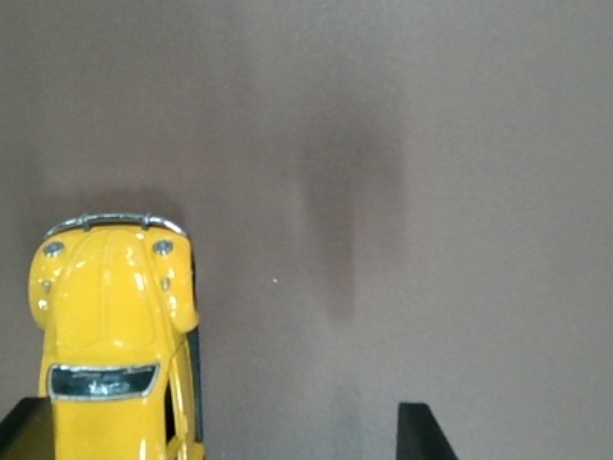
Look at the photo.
If I'm looking through this camera, how far away is the surface at x=205, y=78? (in cm) A rough figure will do. Tell me briefly.
The distance from the camera to the surface at x=205, y=78 is 17 centimeters.
Give the 3D distance separating the surface at x=272, y=89 and the surface at x=205, y=78. (in cm) A rough figure will do. Tell me briefly.
The straight-line distance between the surface at x=272, y=89 and the surface at x=205, y=78 is 2 centimeters.
What is the Euclidean distance between the surface at x=601, y=330 and the surface at x=525, y=391? (in cm) A rough figure will do. Tell me briefly.
distance from the surface at x=601, y=330 to the surface at x=525, y=391 is roughly 3 centimeters
I'd like the distance from the camera to the surface at x=601, y=330. (in cm) A rough figure will do. Tell me briefly.
Relative to the camera, the surface at x=601, y=330 sits at a depth of 19 centimeters.
The surface at x=272, y=89 is how far from the camera? (in cm) A rough figure will do. Tell me briefly.
Looking through the camera, the surface at x=272, y=89 is about 17 centimeters away.
what is distance of the surface at x=525, y=391 to the camera
(in cm) A rough figure will do. Tell me briefly.
Relative to the camera, the surface at x=525, y=391 sits at a depth of 19 centimeters.
How far into the scene is the surface at x=503, y=182, counting from the camera? (in cm) A rough figure will do. Tell me briefly.
The camera sees the surface at x=503, y=182 at a depth of 18 centimeters.
